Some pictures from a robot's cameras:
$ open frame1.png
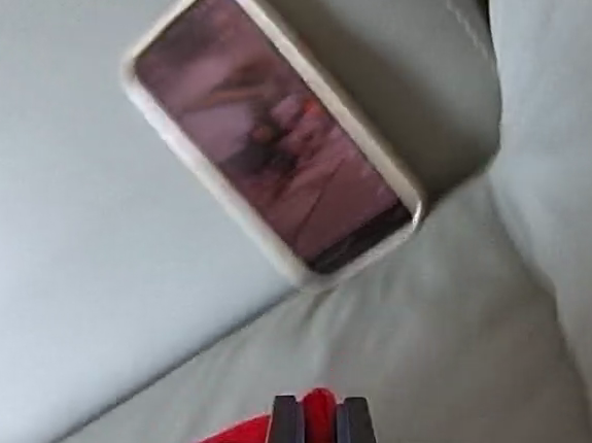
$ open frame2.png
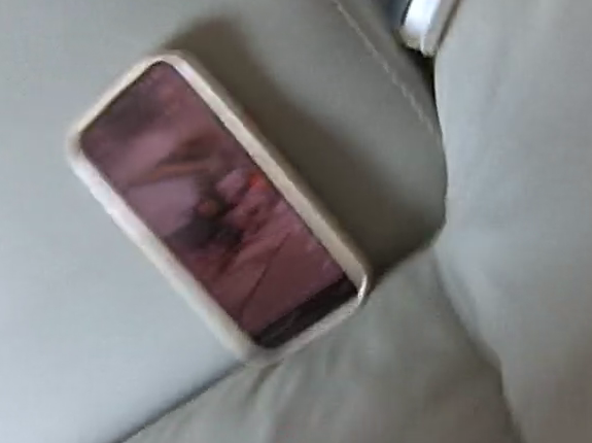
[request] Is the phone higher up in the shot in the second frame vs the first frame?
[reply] no
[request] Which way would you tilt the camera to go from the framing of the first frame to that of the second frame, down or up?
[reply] up
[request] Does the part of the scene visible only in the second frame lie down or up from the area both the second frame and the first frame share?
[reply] up
